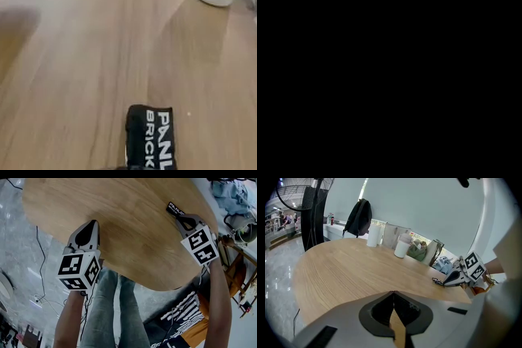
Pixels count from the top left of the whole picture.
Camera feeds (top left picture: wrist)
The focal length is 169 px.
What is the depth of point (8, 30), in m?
0.19
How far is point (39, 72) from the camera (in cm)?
16.0
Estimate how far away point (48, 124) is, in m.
0.13
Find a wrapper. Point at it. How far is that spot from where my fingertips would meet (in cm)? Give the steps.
Where the fingertips would meet: pixel (118, 165), depth ≈ 10.7 cm
Wrapper: pixel (151, 133), depth ≈ 12.9 cm
Ahead = object depth − fingertip depth = 12.9 − 10.7 = 2.2 cm
Right of the fingertips ≈ 2.5 cm
Down from the fingertips ≈ -1.6 cm
Straight-line distance = √(ahead² + right² + down²) = √(2.2² + 2.5² + (-1.6)²) = 3.7 cm
